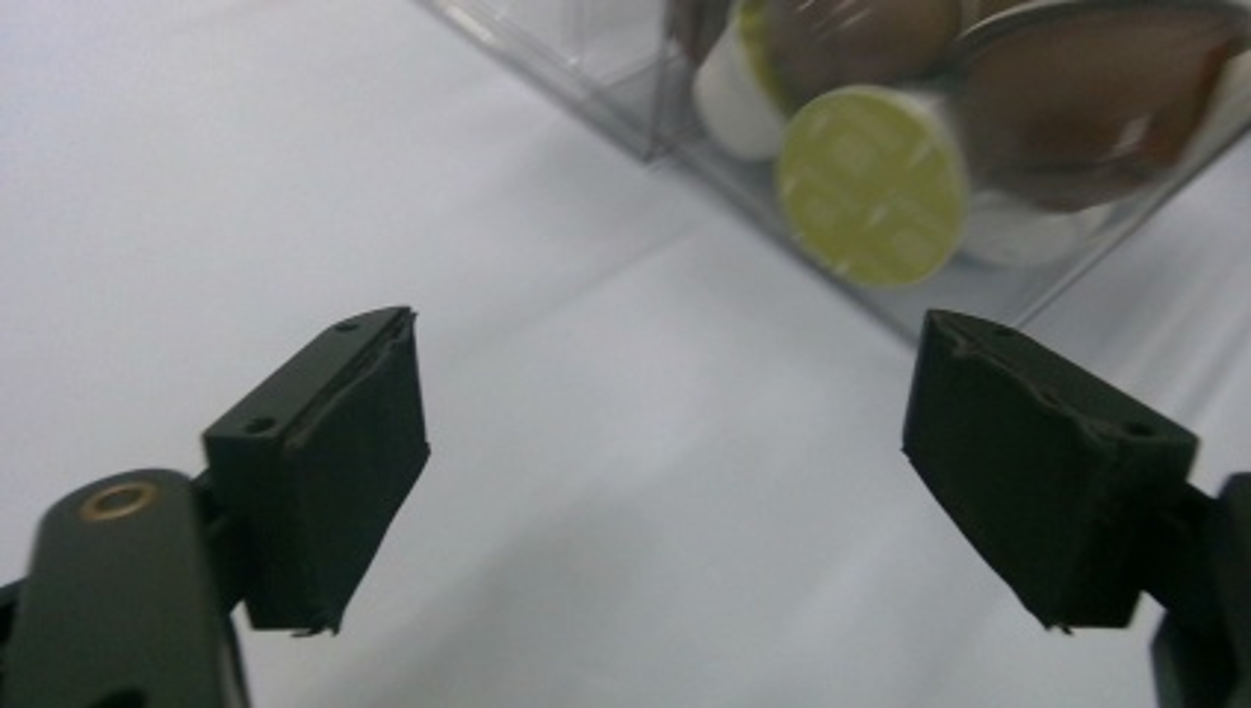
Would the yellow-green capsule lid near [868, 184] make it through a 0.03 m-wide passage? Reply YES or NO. NO
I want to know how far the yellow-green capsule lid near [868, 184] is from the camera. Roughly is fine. Looks like 16 cm.
